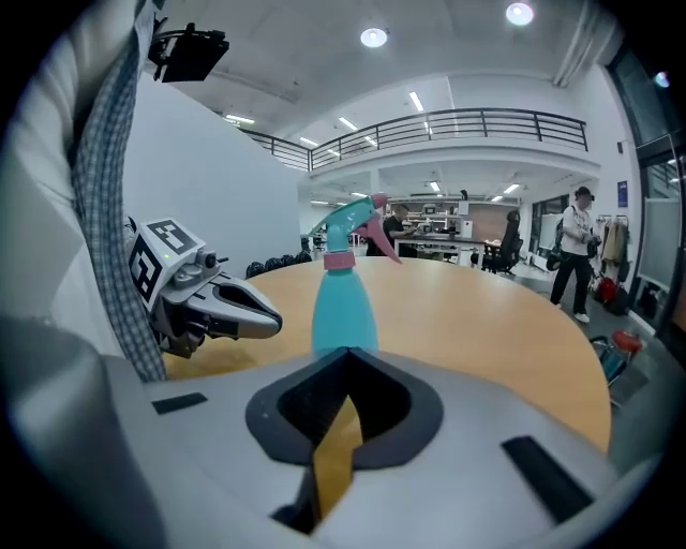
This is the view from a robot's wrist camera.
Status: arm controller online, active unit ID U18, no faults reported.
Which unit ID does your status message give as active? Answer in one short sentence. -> The active unit ID is U18.
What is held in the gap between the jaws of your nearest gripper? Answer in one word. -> Nothing
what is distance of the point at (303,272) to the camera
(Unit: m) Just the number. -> 0.61
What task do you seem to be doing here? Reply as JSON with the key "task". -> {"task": "reaching toward a spray bottle on a table, probably to pick it up"}
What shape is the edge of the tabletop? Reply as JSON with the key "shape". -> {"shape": "curved"}
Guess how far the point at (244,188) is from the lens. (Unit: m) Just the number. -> 2.06
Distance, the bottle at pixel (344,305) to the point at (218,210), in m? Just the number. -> 2.51
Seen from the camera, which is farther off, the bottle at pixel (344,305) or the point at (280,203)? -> point at (280,203)
